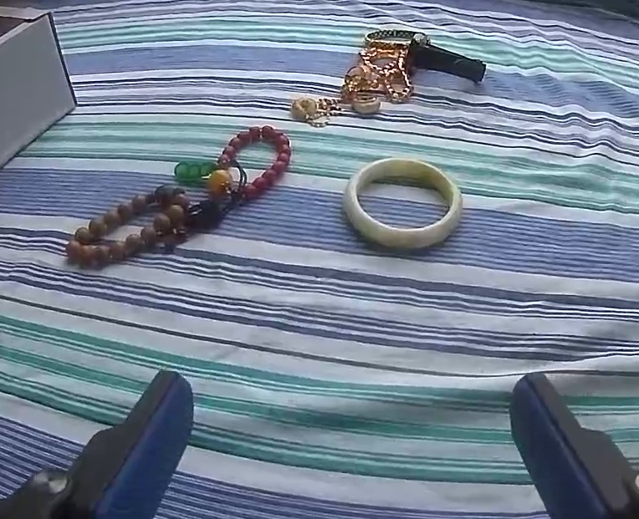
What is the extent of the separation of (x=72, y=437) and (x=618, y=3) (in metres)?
0.768

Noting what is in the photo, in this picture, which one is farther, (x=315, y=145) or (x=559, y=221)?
(x=315, y=145)

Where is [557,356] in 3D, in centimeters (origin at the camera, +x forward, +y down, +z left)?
(25.9, 5.5, -13.1)

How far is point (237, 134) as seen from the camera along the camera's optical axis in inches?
15.17

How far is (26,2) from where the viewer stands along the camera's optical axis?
2.128 ft

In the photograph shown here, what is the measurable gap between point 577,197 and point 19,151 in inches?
18.19

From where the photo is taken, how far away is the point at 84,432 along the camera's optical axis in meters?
0.238

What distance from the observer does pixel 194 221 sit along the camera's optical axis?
0.327 m

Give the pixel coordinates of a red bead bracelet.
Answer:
(259, 165)

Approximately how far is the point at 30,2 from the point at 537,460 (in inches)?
34.44

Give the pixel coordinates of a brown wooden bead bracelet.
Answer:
(128, 231)

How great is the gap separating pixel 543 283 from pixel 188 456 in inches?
8.81

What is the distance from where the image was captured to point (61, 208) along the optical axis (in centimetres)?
34.4

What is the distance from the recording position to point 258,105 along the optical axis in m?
0.419

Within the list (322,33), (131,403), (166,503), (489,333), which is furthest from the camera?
(322,33)

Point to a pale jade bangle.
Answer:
[401, 203]

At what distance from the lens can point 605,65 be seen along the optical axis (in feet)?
1.544

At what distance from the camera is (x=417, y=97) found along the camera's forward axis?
1.391 ft

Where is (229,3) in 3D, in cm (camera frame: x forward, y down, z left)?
(57.0, -31.2, 11.5)

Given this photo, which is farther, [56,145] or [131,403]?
[56,145]
